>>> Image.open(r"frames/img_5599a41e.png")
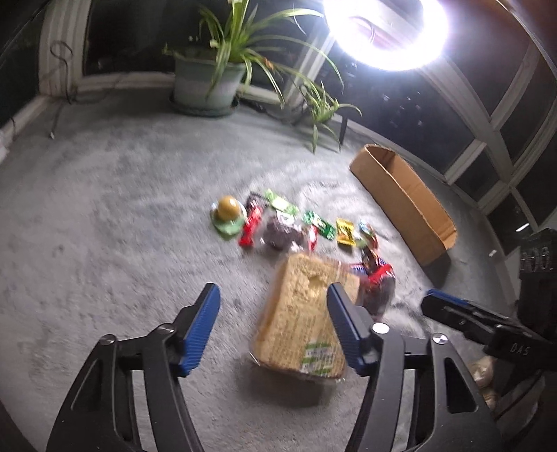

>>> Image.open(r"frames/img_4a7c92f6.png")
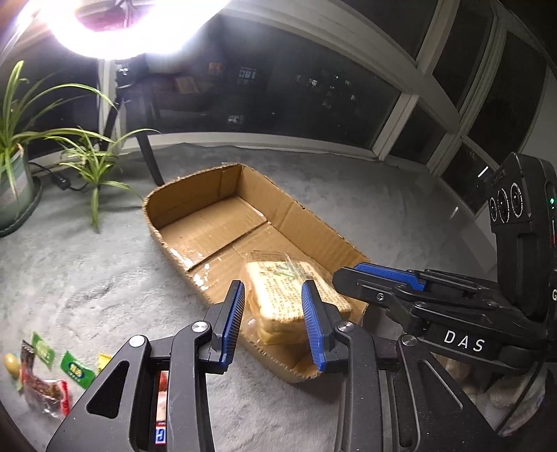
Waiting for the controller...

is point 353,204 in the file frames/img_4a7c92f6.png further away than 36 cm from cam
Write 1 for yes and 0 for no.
1
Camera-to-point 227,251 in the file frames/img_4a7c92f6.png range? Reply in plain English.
27.6 cm or so.
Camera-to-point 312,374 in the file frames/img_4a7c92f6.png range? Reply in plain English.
Point 312,374 in the file frames/img_4a7c92f6.png sits about 14.6 cm away.
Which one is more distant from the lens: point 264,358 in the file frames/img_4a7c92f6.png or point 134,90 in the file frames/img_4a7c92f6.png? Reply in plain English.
point 134,90 in the file frames/img_4a7c92f6.png
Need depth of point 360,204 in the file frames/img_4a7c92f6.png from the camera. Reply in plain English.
Maybe 47.2 cm.
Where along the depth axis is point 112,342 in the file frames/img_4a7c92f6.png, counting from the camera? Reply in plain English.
It's 15.2 cm away.
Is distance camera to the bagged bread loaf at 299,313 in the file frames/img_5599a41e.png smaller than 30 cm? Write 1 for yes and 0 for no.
1
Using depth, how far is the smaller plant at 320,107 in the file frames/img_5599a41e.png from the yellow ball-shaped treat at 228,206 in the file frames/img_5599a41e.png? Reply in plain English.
Best guess: 30.3 cm.
